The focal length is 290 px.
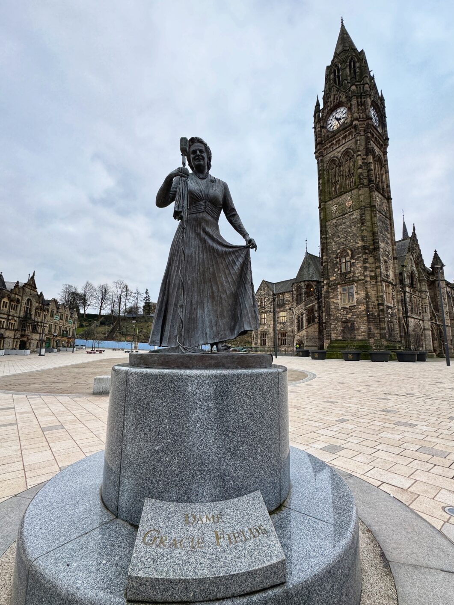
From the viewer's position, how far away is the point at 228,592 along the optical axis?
3.76 feet

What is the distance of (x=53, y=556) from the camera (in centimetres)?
138

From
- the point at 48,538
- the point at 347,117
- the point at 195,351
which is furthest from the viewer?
the point at 347,117

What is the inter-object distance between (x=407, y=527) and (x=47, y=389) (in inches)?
394

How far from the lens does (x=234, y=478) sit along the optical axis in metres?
1.73

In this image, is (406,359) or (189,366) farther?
(406,359)

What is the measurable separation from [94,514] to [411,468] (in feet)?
11.4

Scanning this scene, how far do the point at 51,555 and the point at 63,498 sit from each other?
679 mm

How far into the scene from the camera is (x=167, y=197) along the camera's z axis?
3.05 meters

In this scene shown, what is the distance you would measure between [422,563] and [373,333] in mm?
26999

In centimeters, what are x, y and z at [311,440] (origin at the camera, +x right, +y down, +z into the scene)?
(132, 217, 452)

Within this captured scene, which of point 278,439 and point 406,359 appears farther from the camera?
point 406,359

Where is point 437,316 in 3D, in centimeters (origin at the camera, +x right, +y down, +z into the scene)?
(3004, 197, 4118)

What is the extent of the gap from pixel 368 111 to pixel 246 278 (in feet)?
119

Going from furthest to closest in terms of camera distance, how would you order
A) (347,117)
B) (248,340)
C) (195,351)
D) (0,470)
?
(248,340), (347,117), (0,470), (195,351)

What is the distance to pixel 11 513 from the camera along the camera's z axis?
2.37 metres

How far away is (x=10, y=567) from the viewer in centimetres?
174

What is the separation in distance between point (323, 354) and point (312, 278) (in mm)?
14781

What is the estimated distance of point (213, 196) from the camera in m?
2.96

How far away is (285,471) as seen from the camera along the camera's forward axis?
203 centimetres

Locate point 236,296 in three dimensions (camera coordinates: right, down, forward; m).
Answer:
(0.10, -0.06, 2.93)

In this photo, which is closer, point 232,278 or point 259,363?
point 259,363

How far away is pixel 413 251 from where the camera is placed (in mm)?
37066
